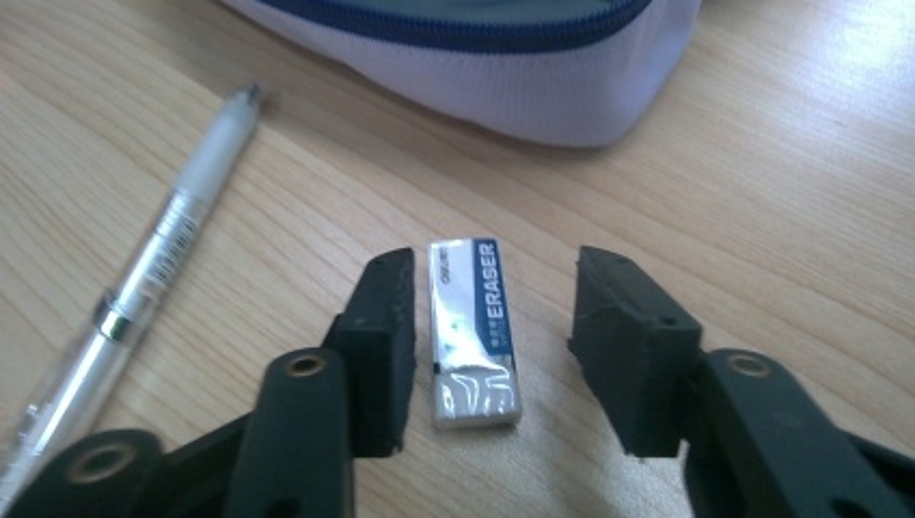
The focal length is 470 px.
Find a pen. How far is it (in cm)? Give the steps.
Pixel: (139, 292)
Edges: (108, 289), (151, 317)
Apparent size = √((151 − 108)² + (317 − 289)²) = 51 px
True size ≈ 1.2 cm
Distance = focal length × true size ÷ apparent size = 470 × 1.2 ÷ 51 = 11.1 cm
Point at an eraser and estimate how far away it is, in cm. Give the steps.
Pixel: (475, 329)
Edges: (469, 240), (478, 426)
Apparent size = √((478 − 469)² + (426 − 240)²) = 186 px
True size ≈ 4.3 cm
Distance = focal length × true size ÷ apparent size = 470 × 4.3 ÷ 186 = 10.9 cm
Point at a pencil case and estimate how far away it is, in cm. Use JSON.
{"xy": [486, 74], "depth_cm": 11.7}
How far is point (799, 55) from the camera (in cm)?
17.1
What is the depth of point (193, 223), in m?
0.13
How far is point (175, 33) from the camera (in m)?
0.19
